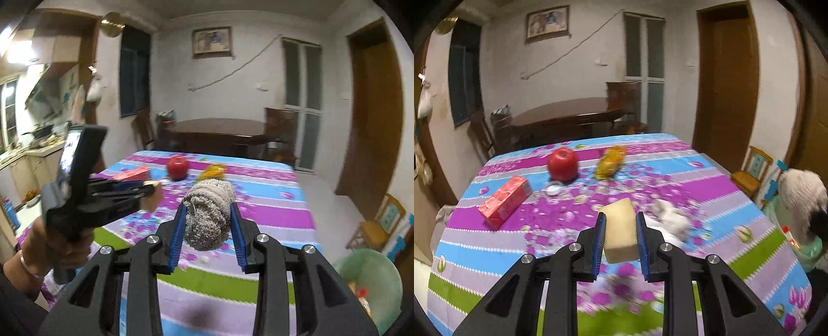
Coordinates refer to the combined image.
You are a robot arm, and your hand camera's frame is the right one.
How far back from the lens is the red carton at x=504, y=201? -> Around 242 millimetres
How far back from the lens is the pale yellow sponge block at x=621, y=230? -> Around 107 millimetres
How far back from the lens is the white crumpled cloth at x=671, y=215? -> Around 220 millimetres
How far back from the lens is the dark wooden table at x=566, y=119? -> Around 931 millimetres
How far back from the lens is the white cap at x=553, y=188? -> Around 329 millimetres
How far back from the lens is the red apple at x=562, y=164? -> Around 322 millimetres
